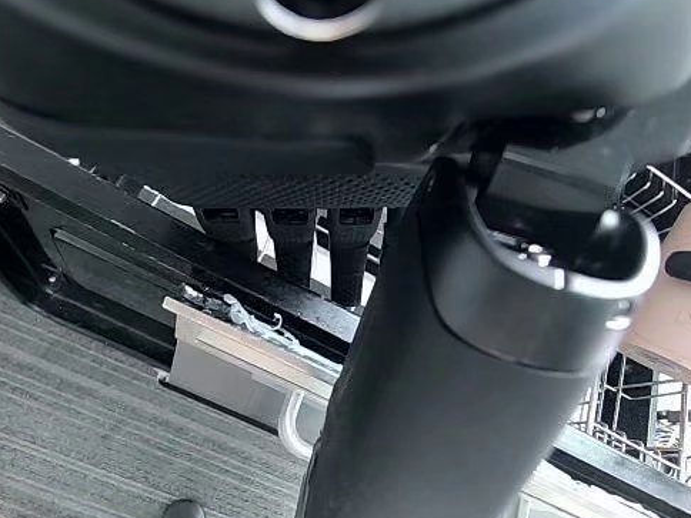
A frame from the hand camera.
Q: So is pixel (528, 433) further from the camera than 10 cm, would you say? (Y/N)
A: N
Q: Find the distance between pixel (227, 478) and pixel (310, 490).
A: 63.3 cm
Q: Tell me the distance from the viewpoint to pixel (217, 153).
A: 6.4 cm
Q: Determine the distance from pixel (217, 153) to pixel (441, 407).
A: 5.4 cm
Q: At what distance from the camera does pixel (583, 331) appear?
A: 6.0 cm
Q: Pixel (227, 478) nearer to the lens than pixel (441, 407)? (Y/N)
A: N
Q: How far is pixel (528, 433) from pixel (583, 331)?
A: 2.0 cm
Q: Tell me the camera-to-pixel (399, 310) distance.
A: 7.1 cm
